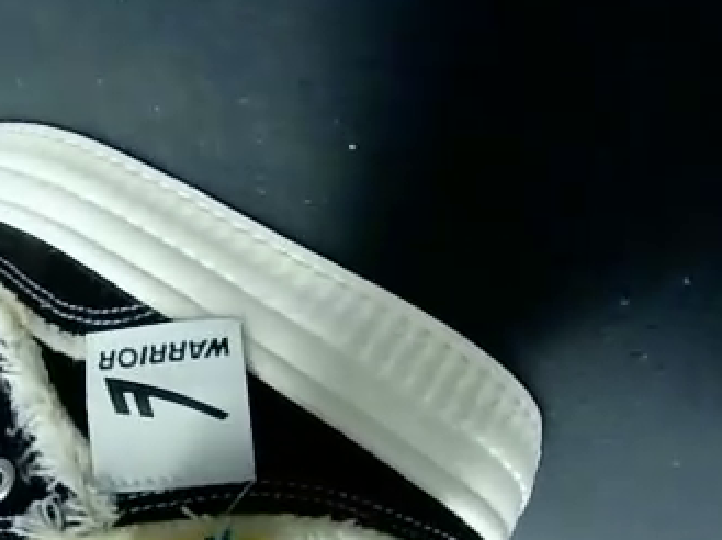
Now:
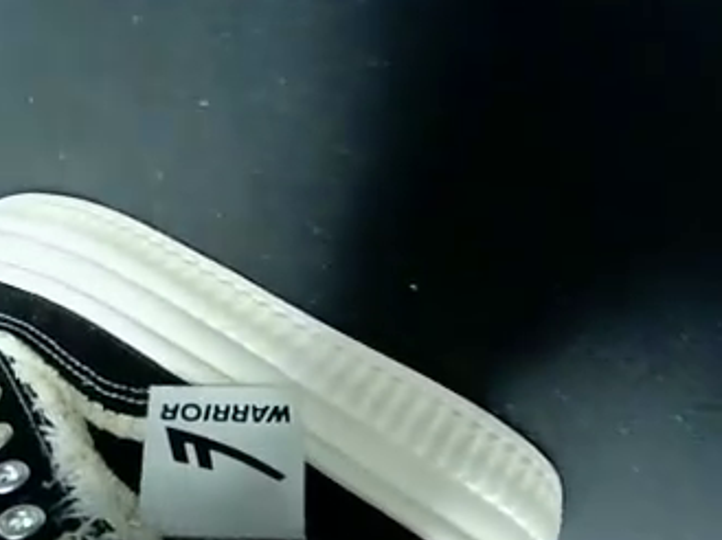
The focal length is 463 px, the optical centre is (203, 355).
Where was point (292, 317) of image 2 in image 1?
[253, 232]
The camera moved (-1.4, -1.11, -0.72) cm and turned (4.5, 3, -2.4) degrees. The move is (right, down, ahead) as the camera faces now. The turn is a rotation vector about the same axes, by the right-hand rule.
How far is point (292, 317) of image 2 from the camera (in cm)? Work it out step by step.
Match in image 1: (253, 232)
Lens distortion: small
With the camera's turn undone = (253, 232) rotated by (-4.5, -3, 2.4) degrees = (232, 272)
Shift in x = 232 − 292 = -60 px
Pixels from centre = 232 − 203 = 29 px
Depth = (focal length × move right − pixels from centre × move ahead) / shift = (463 × (-1.4) − 29 × (-0.72)) / (-60) = (-648.2 − (-20.88)) / (-60) = -627.32 / (-60) = 10.5 cm
